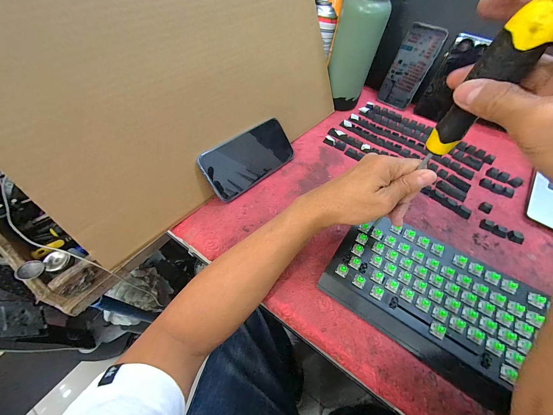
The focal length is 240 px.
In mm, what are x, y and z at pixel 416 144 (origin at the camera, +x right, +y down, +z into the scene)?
(287, -130, 485)

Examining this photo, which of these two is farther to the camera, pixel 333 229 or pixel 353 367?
pixel 333 229

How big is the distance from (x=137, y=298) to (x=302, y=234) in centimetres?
60.1

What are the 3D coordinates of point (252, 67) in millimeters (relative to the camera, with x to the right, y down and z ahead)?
(-40, -227, 385)

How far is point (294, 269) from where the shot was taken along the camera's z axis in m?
0.322

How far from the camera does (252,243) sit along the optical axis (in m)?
0.273

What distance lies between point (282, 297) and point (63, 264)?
15.01 inches

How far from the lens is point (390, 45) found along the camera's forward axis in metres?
0.558

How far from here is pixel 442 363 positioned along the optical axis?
261 millimetres

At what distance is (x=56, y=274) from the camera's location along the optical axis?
1.281 feet

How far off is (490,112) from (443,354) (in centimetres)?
25.4

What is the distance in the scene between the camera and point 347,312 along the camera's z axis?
11.50 inches

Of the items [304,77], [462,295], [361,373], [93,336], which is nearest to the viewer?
[361,373]

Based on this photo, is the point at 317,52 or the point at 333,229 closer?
the point at 333,229

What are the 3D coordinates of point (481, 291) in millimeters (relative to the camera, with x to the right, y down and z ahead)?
(249, 102, 287)

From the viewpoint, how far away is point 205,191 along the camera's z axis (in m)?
0.369

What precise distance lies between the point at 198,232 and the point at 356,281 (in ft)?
0.719

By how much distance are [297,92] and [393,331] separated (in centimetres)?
42.4

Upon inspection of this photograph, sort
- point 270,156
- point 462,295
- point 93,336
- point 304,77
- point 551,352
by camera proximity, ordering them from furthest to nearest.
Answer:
1. point 93,336
2. point 304,77
3. point 270,156
4. point 462,295
5. point 551,352

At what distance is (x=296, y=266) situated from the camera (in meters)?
0.325

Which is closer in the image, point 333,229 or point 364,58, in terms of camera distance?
point 333,229

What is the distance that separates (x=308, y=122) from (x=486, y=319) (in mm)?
424

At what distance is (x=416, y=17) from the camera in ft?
1.667
